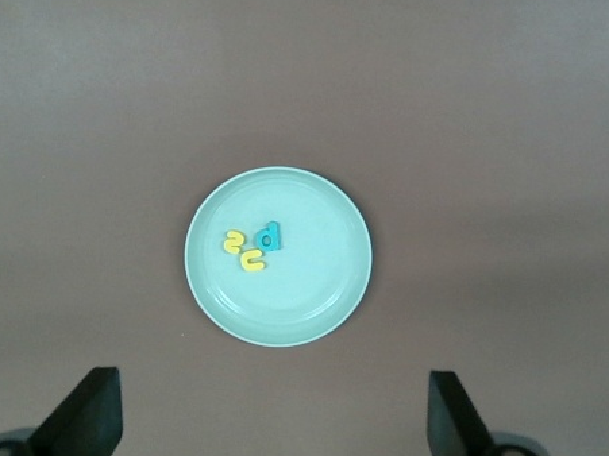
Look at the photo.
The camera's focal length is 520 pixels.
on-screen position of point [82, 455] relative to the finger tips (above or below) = below
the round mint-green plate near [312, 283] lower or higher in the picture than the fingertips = higher
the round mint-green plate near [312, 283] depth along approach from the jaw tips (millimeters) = 409
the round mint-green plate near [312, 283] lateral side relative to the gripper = right
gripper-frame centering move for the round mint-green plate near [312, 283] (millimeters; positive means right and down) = 13, 90
